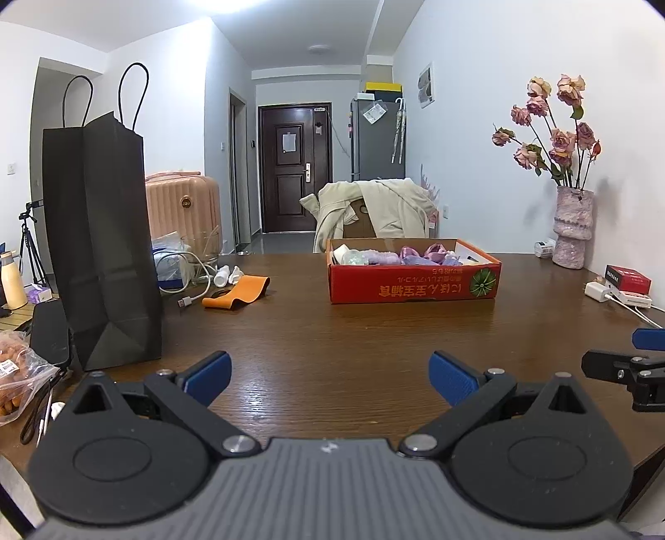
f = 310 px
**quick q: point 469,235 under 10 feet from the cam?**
yes

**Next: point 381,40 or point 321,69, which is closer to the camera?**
point 381,40

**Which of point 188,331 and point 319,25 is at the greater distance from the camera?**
point 319,25

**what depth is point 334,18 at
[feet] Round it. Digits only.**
8

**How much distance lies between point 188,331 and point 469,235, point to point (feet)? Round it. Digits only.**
5

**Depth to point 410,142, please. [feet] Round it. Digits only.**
9

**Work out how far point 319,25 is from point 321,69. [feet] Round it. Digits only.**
4

